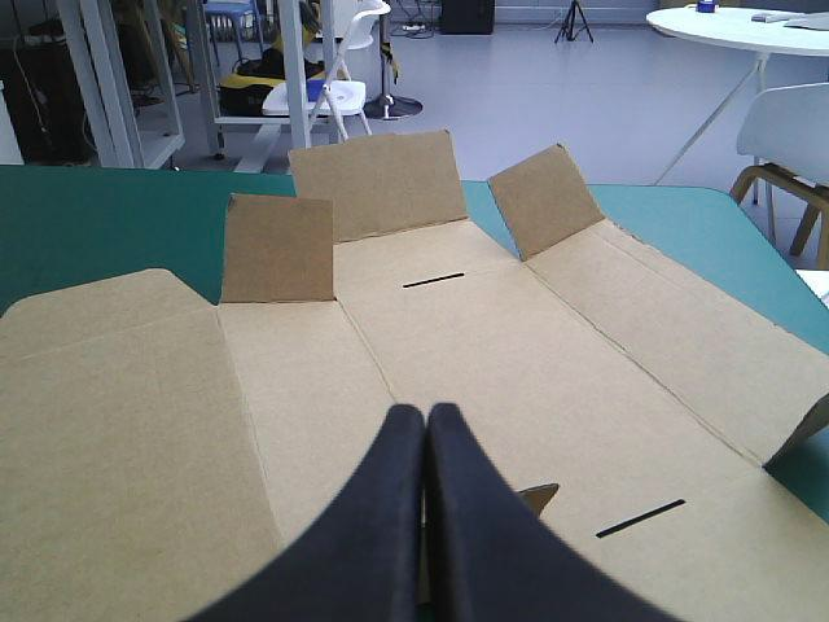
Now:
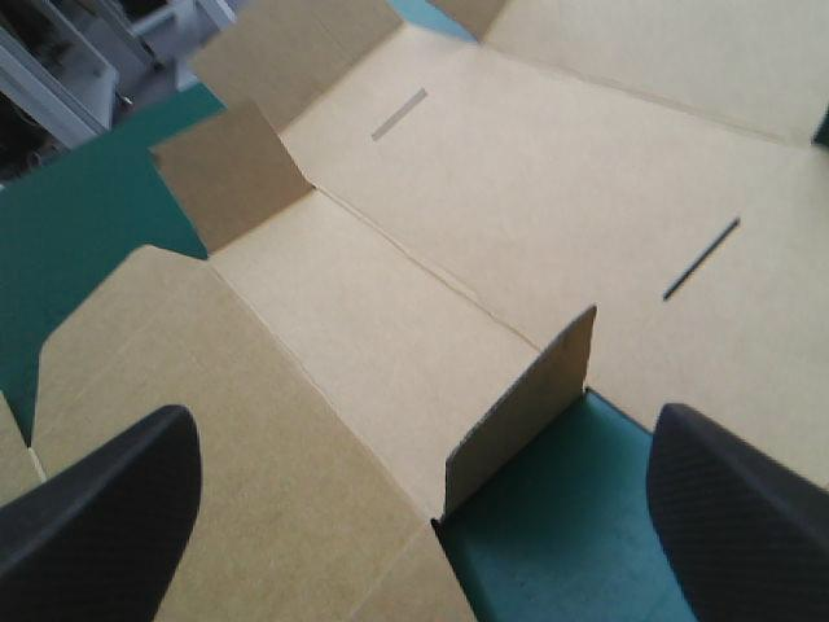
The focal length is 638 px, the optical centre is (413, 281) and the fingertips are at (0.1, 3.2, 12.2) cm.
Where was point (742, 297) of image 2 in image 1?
[664, 564]
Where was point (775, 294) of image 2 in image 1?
[691, 574]
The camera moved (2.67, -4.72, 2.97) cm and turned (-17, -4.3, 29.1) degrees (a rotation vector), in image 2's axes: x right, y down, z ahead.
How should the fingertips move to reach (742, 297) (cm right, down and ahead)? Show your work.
Match in image 1: (664, 564)
Lens distortion: small
Without the rotation = (664, 564) rotated by (17, 4.3, -29.1) degrees = (764, 210)
Disparity in y = 210 − 297 = -87 px
Pixels from centre = 210 − 281 = -71 px
Depth = (focal length × move down − pixels from centre × move ahead) / disparity = (638 × (-4.72) − (-71) × 2.97) / (-87) = (-3011.36 − (-210.87)) / (-87) = -2800.49 / (-87) = 32.2 cm
Right of the camera ≈ 16.4 cm
Down from the camera ≈ 0.8 cm
Offset = (right, down, depth) − fingertips = (16.4, 0.8, 32.2) − (0.1, 3.2, 12.2) = (16.3, -2.4, 20.0) cm
Between the fingers? no
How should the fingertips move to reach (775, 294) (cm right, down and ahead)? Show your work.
Match in image 1: (691, 574)
Lens distortion: small
Without the rotation = (691, 574) rotated by (17, 4.3, -29.1) degrees = (793, 205)
Disparity in y = 205 − 294 = -89 px
Pixels from centre = 205 − 281 = -76 px
Depth = (focal length × move down − pixels from centre × move ahead) / disparity = (638 × (-4.72) − (-76) × 2.97) / (-89) = (-3011.36 − (-225.72)) / (-89) = -2785.64 / (-89) = 31.3 cm
Right of the camera ≈ 17.6 cm
Down from the camera ≈ 0.7 cm
Offset = (right, down, depth) − fingertips = (17.6, 0.7, 31.3) − (0.1, 3.2, 12.2) = (17.5, -2.5, 19.1) cm
Between the fingers? no
